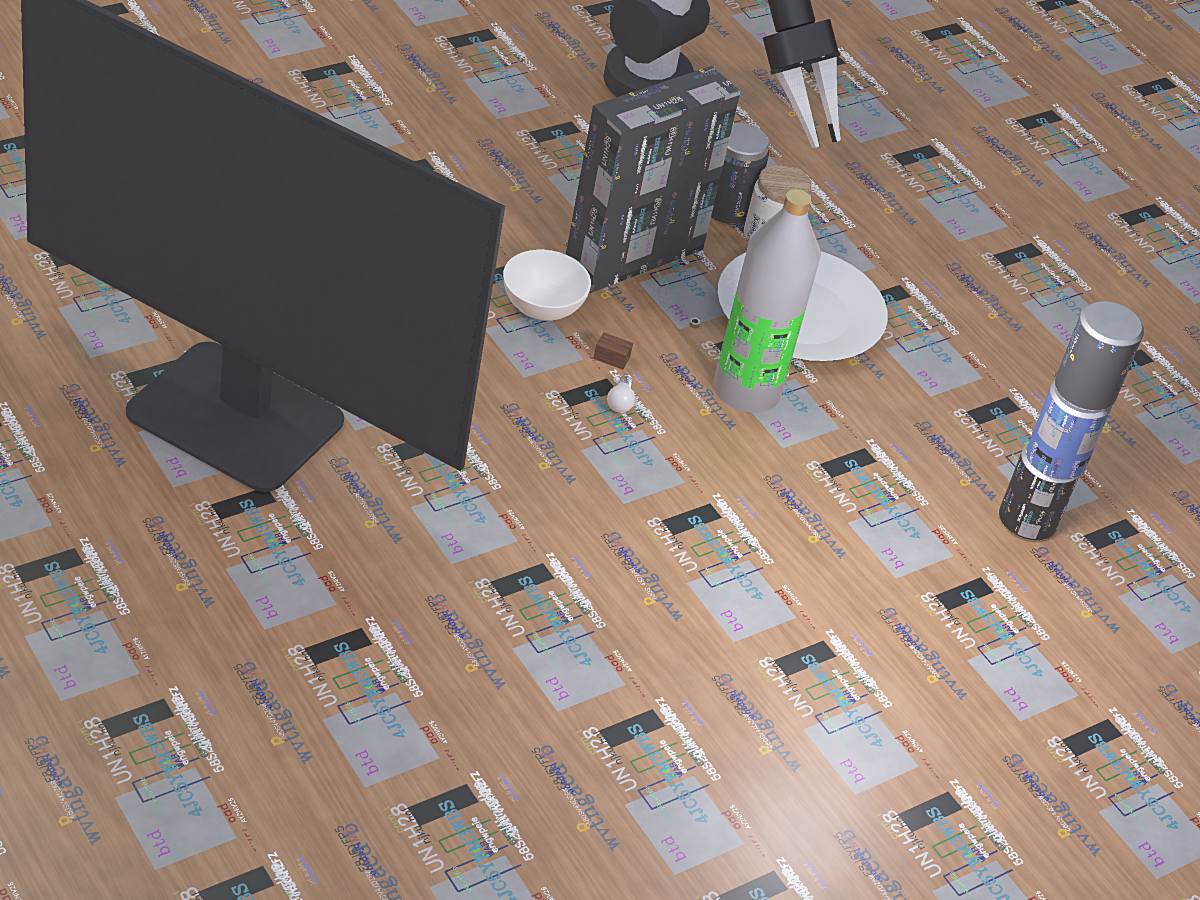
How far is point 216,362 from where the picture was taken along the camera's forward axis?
2.84 meters

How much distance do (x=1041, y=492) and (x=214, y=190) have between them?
3.379 feet

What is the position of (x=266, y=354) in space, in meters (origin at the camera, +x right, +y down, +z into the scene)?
(-0.383, -0.110, 2.687)

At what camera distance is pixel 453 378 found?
8.361ft

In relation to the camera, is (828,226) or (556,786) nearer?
(556,786)

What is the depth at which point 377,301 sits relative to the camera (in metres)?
2.54

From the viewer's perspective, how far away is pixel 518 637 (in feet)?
8.57

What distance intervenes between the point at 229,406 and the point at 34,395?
0.23m

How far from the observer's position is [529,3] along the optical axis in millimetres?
3500

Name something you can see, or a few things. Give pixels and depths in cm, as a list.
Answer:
- monitor (255, 248): 259.2 cm
- can (1064, 437): 271.8 cm

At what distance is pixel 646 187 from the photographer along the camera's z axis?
297.3 centimetres

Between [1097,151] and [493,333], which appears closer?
[493,333]

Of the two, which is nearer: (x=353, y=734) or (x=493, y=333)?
(x=353, y=734)

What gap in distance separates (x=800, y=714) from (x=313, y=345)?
684 mm

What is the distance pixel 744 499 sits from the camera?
2.82 m

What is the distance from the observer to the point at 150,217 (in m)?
2.65

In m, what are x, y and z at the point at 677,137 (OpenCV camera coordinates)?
(0.098, -0.394, 2.945)

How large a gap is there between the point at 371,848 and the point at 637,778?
0.989 ft
